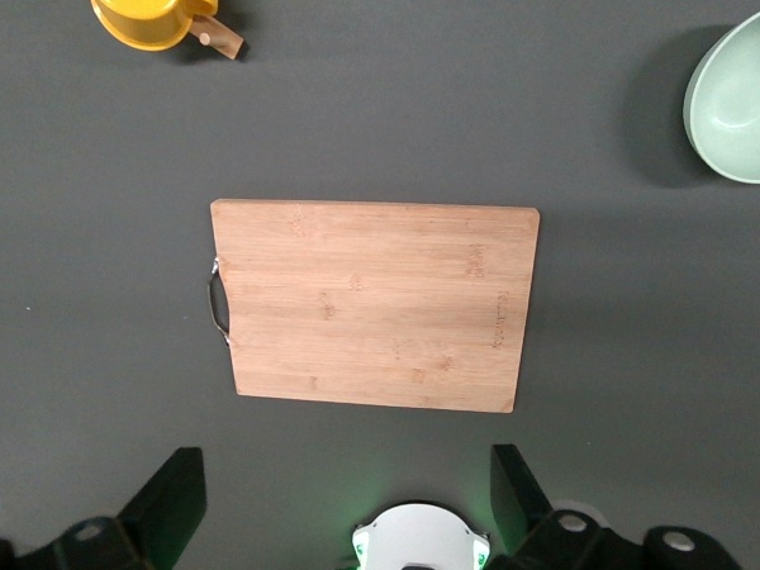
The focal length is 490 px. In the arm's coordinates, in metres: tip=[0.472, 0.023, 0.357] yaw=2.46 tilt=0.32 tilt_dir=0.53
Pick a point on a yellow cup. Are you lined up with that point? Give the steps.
Yellow cup: pixel (150, 14)
Going straight down, the gripper lands at: (409, 221)
Error right in the picture ~ -0.187 m
Error up in the picture ~ 0.177 m
Picture right, in the arm's axes = (cos(yaw), sin(yaw)) = (cos(2.46), sin(2.46)) = (-0.777, 0.630)
Picture up, in the arm's axes = (-sin(yaw), cos(yaw)) = (-0.630, -0.777)
Move = error right * picture right + error up * picture up = -0.187 * (-0.777, 0.630) + 0.177 * (-0.630, -0.777) = (0.034, -0.255) m
Goal = tip + move = (0.472, 0.023) + (0.034, -0.255) = (0.506, -0.232) m
Length of the move = sqrt(0.034**2 + (-0.255)**2) = 0.257 m
Lined up (within 0.02 m)? 0.257 >= 0.02, so no
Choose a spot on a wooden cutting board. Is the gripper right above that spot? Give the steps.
Wooden cutting board: pixel (366, 304)
Going straight down, the gripper lands at: (409, 221)
Error right in the picture ~ -0.046 m
Error up in the picture ~ -0.091 m
Picture right, in the arm's axes = (cos(yaw), sin(yaw)) = (cos(2.46), sin(2.46)) = (-0.777, 0.630)
Picture up, in the arm's axes = (-sin(yaw), cos(yaw)) = (-0.630, -0.777)
Move = error right * picture right + error up * picture up = -0.046 * (-0.777, 0.630) + (-0.091) * (-0.630, -0.777) = (0.093, 0.042) m
Goal = tip + move = (0.472, 0.023) + (0.093, 0.042) = (0.565, 0.065) m
Length of the move = sqrt(0.093**2 + 0.042**2) = 0.102 m
Lined up (within 0.02 m)? 0.102 >= 0.02, so no
